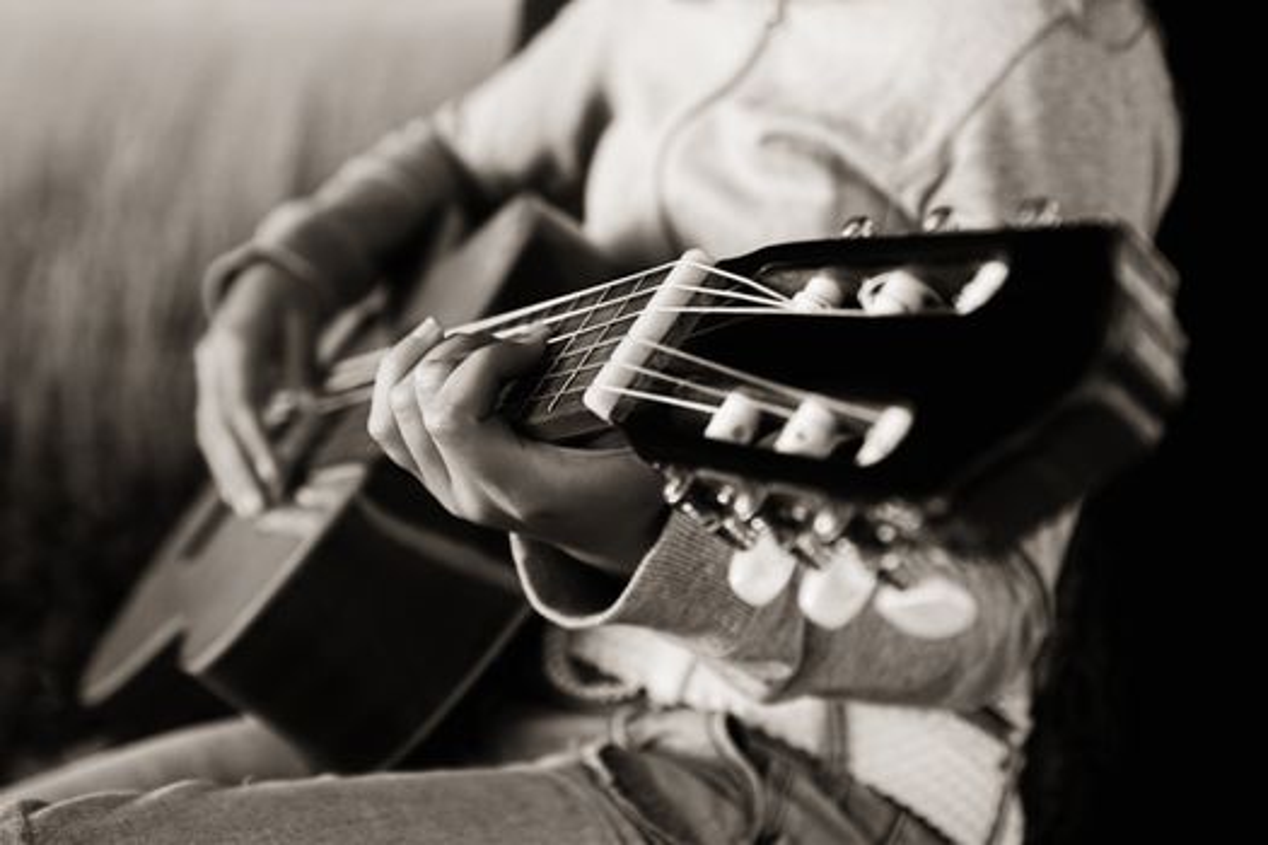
Q: Can you tell how far the guitar @ (701,409) is from the camera?
A: 780mm
